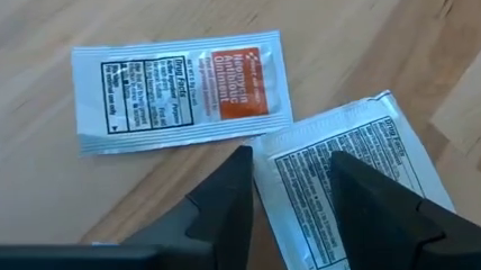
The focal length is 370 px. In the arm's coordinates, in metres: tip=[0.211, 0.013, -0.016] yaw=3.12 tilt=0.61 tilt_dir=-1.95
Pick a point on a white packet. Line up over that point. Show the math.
White packet: pixel (308, 197)
Spot straight below the gripper: (297, 172)
Offset right in the image ≈ 0.001 m
Offset up in the image ≈ -0.007 m
Image right, in the arm's axes = (cos(yaw), sin(yaw)) = (cos(3.12), sin(3.12)) = (-1.000, 0.022)
Image up, in the arm's axes = (-sin(yaw), cos(yaw)) = (-0.022, -1.000)
Move = offset right × image right + offset up × image up = 0.001 × (-1.000, 0.022) + (-0.007) × (-0.022, -1.000) = (-0.001, 0.007) m
New position = tip + move = (0.211, 0.013) + (-0.001, 0.007) = (0.210, 0.020) m
Distance to move = √((-0.001)² + 0.007²) = 0.007 m
Lined up to begin with (within 0.02 m)? 0.007 < 0.02, so yes
